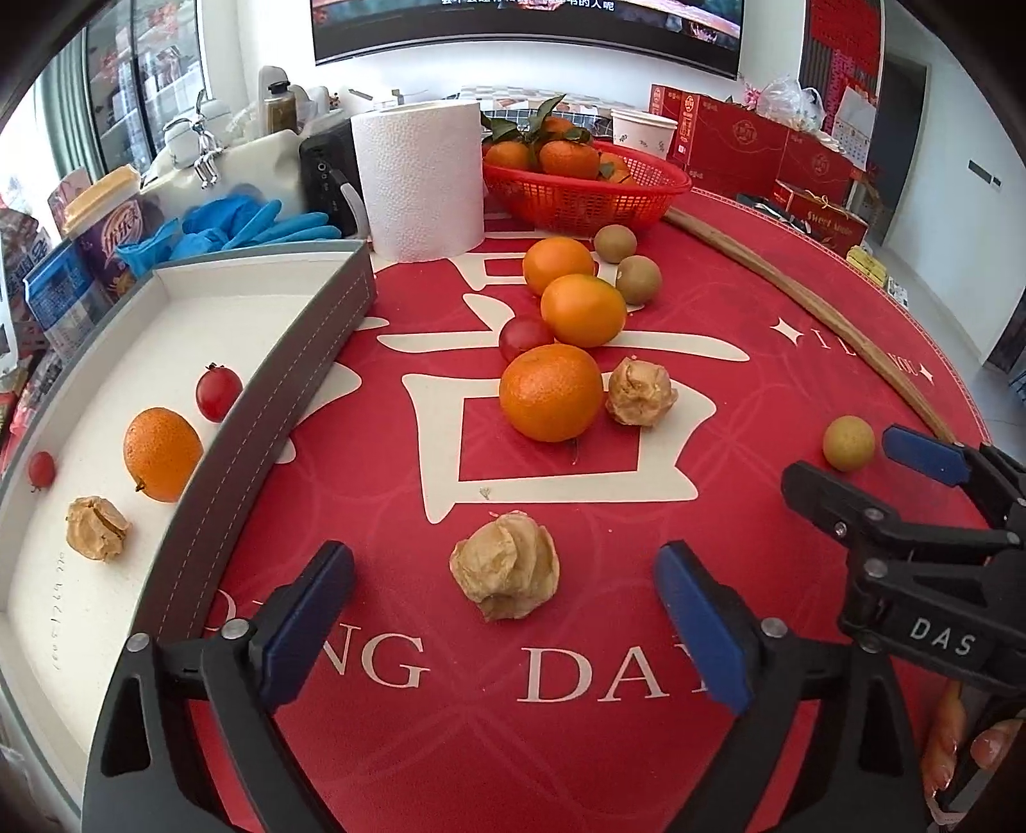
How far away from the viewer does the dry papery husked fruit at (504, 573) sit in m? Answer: 0.086
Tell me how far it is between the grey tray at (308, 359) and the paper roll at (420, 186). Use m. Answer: 0.122
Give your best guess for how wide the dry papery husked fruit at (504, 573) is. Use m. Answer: 0.026
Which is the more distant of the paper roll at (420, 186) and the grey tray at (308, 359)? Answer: paper roll
